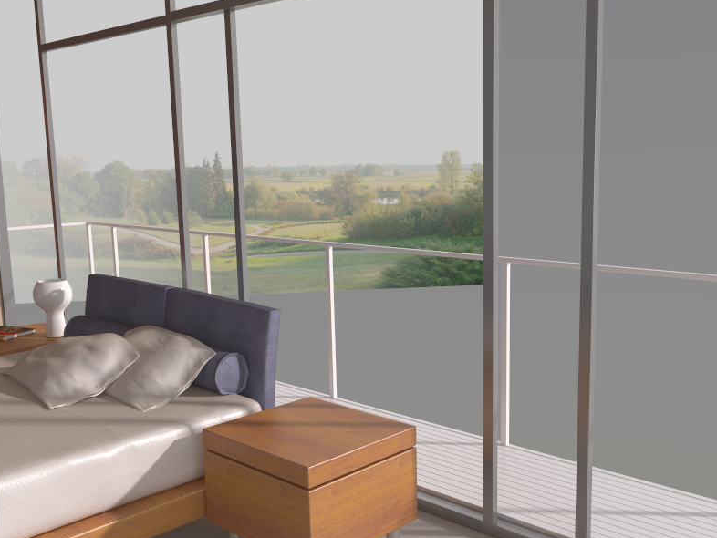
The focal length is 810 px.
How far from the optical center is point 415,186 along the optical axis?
23958 millimetres

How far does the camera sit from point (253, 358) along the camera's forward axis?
3679 mm

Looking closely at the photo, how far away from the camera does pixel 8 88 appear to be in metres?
22.6

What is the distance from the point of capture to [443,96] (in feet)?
77.7

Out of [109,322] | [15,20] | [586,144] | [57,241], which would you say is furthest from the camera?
[15,20]

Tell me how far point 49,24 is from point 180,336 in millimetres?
21230

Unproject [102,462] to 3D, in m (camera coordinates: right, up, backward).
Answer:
(-0.94, -0.71, -3.00)

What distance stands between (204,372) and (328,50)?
20.7m

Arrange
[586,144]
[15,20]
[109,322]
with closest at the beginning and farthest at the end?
[586,144] → [109,322] → [15,20]

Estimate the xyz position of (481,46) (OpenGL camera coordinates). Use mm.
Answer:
(3575, 6483, -23584)

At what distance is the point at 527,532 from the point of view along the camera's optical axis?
10.8 ft

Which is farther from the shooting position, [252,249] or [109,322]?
[252,249]

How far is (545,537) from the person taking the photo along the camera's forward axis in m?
3.24

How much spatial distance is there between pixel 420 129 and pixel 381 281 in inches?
181

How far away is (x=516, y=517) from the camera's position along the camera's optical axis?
3398 millimetres

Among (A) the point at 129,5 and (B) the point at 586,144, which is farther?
(A) the point at 129,5

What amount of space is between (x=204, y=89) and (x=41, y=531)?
2127 centimetres

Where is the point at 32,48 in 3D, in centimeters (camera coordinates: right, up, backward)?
(-880, 594, -2250)

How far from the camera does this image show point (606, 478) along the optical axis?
3775mm

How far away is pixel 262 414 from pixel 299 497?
2.00 ft

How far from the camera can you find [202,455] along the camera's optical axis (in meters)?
3.31

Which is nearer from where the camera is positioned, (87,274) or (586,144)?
(586,144)

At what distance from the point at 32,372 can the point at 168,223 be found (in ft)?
66.0
